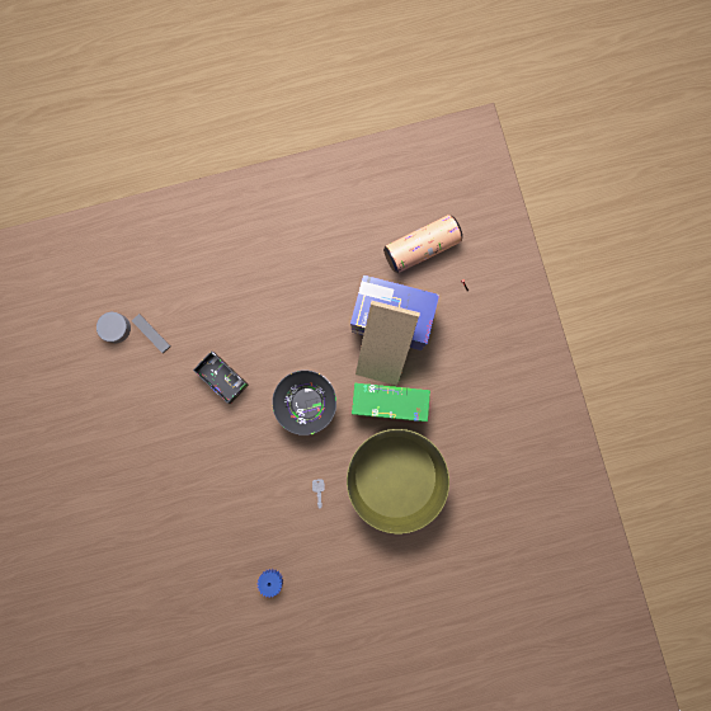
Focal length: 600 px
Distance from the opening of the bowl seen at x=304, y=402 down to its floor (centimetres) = 4.5
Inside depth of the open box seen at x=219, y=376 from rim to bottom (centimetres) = 2.8
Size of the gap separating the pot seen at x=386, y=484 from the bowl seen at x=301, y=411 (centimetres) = 6.4
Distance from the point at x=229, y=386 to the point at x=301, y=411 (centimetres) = 13.7
